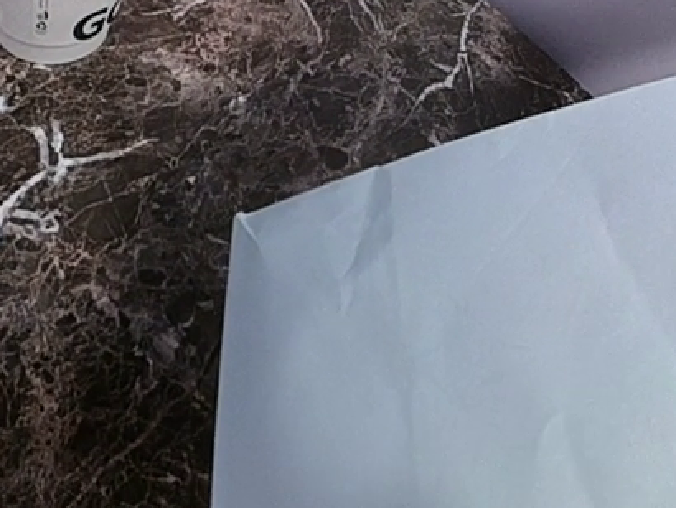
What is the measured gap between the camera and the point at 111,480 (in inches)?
6.90

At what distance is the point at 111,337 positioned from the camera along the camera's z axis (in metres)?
0.20

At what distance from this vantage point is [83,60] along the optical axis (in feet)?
0.82

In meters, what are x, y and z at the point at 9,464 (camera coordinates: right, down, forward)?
(-0.112, 0.071, 0.161)

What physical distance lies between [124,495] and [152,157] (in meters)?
0.14

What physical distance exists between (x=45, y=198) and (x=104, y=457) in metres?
0.11

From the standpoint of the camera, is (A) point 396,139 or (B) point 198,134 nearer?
(B) point 198,134

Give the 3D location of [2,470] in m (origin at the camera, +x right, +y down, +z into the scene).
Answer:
(-0.114, 0.073, 0.159)

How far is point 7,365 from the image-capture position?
17.5 centimetres

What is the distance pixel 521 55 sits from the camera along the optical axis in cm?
44.8

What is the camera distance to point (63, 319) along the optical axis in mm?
193

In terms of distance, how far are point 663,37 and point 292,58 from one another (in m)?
0.40

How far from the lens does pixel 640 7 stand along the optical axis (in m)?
0.47

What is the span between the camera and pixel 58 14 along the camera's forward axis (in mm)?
211

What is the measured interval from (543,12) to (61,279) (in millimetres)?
524

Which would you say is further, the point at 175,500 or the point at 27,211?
the point at 27,211

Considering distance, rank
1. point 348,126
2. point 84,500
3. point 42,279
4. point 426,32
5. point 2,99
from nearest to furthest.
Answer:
point 84,500
point 42,279
point 2,99
point 348,126
point 426,32

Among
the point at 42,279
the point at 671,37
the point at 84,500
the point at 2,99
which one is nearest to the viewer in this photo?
the point at 84,500

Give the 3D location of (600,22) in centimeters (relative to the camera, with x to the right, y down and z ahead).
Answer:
(26.7, -23.7, 50.2)

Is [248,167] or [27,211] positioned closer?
[27,211]

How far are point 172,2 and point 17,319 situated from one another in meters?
0.20

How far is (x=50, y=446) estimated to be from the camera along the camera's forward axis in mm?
171

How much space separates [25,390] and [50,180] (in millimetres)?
89
